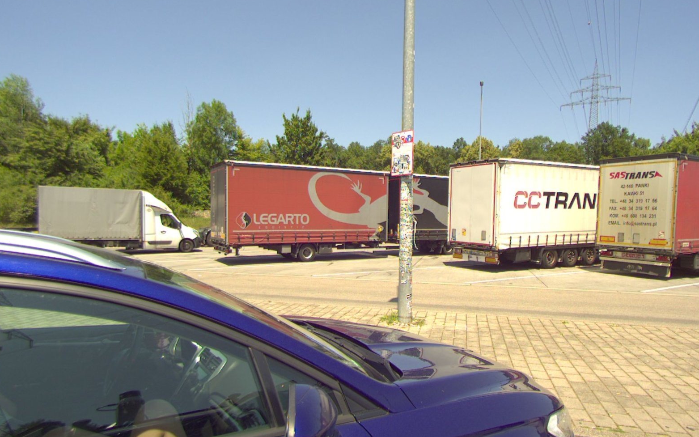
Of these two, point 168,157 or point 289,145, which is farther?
point 289,145

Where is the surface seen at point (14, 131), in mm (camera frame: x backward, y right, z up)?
(-41921, -31692, 7881)

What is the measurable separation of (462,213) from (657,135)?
3235cm

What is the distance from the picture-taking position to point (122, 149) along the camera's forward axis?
43.8 meters

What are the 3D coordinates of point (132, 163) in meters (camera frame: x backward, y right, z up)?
(-39.41, -19.33, 4.71)

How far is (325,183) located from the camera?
1958cm

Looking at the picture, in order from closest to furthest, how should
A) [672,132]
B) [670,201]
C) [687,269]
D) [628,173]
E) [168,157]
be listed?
[670,201] < [628,173] < [687,269] < [168,157] < [672,132]

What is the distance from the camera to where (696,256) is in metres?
15.3

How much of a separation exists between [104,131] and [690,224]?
49.3m

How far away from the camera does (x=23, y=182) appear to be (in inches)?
1123

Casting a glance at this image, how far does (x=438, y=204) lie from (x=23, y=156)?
34.4 meters

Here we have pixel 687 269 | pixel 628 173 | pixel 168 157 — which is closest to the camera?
pixel 628 173

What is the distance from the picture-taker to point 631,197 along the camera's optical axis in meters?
15.3

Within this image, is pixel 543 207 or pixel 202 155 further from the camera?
pixel 202 155

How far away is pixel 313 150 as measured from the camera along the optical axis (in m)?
45.2

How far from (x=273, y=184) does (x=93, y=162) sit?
2730 centimetres

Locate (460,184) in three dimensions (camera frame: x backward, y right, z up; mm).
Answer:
(-17346, 4351, 1263)

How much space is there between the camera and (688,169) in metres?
14.8

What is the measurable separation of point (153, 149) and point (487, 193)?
99.8 ft

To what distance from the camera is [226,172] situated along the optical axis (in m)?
17.3

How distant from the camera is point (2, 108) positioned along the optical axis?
39.6 metres

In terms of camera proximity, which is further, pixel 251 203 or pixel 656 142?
pixel 656 142

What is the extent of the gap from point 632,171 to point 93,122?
5191cm
